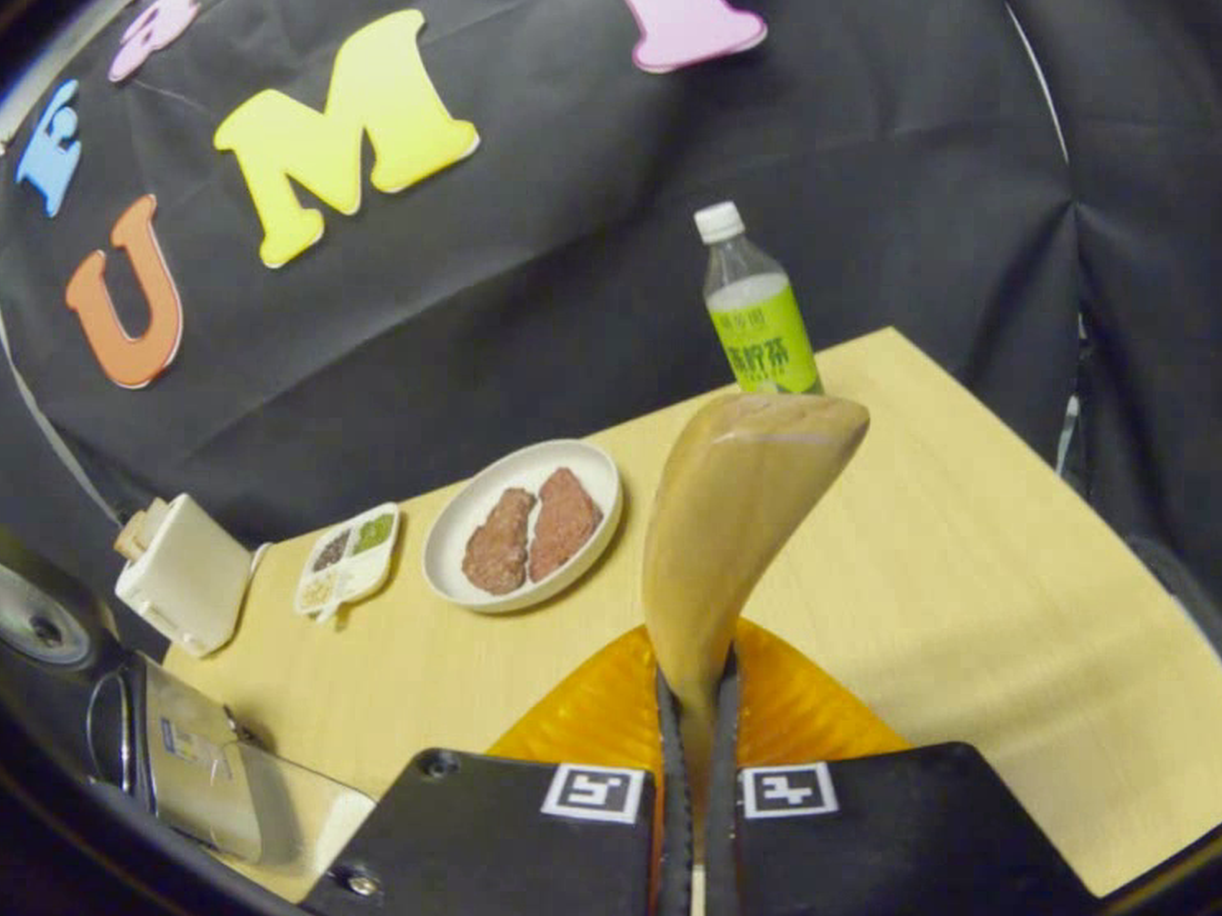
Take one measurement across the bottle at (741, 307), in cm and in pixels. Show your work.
True size ≈ 5.8 cm
Edge pixels: (710, 318), (792, 289)
Size in the image = √((792 - 710)² + (318 - 289)²) = 87 px
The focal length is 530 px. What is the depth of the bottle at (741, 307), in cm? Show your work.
Depth = focal length · true size / size in the image = 530 · 5.8 / 87 = 35.3 cm
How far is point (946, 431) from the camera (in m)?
0.360
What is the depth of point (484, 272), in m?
0.561
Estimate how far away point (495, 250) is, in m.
0.552
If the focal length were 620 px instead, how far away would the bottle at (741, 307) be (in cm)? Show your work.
Depth = focal length · true size / size in the image = 620 · 5.8 / 87 = 41.3 cm
